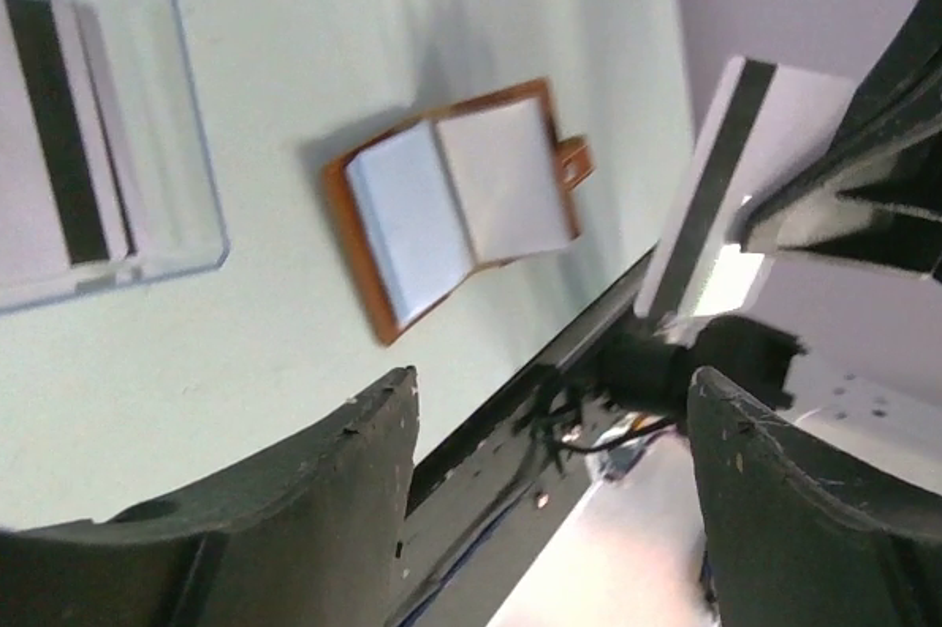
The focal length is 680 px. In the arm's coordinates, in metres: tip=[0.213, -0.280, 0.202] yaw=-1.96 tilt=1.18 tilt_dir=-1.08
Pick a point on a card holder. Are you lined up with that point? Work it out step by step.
Card holder: pixel (572, 155)
Going straight down, the gripper lands at: (120, 329)
Gap right in the image ≈ 0.219 m
Gap up in the image ≈ 0.083 m
Image right, in the arm's axes = (cos(yaw), sin(yaw)) = (cos(-1.96), sin(-1.96)) = (-0.379, -0.925)
Image up, in the arm's axes = (-sin(yaw), cos(yaw)) = (0.925, -0.379)
Move = gap right × image right + gap up × image up = 0.219 × (-0.379, -0.925) + 0.083 × (0.925, -0.379) = (-0.006, -0.234) m
New position = tip + move = (0.213, -0.280) + (-0.006, -0.234) = (0.207, -0.514) m
Distance to move = √((-0.006)² + (-0.234)²) = 0.234 m
Lined up (within 0.02 m)? 0.234 ≥ 0.02, so no
